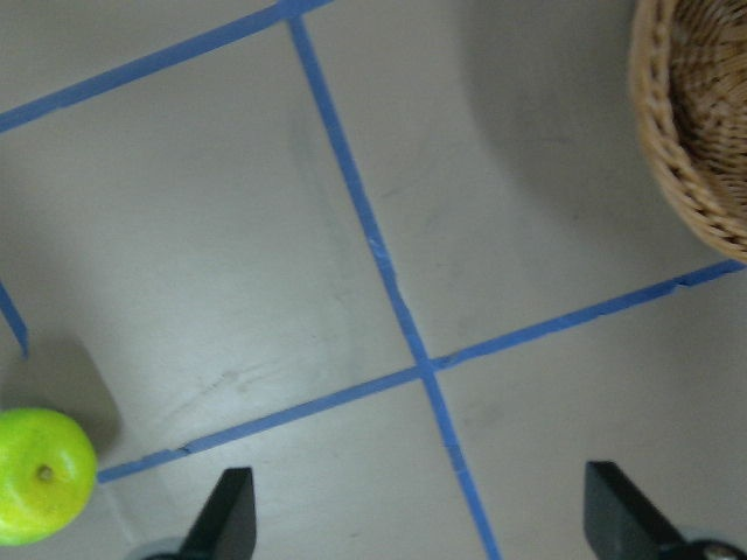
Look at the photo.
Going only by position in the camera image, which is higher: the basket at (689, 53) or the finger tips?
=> The basket at (689, 53)
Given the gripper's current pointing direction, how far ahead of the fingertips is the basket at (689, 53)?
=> About 16.5 cm
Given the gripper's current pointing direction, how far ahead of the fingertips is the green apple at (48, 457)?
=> About 16.1 cm
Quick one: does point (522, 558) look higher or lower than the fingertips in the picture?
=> Lower
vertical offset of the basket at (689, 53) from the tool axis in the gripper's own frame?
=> Up 16.9 cm
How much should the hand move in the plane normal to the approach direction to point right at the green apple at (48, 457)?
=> Left 21.2 cm / down 6.9 cm
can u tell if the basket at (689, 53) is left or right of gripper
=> Right
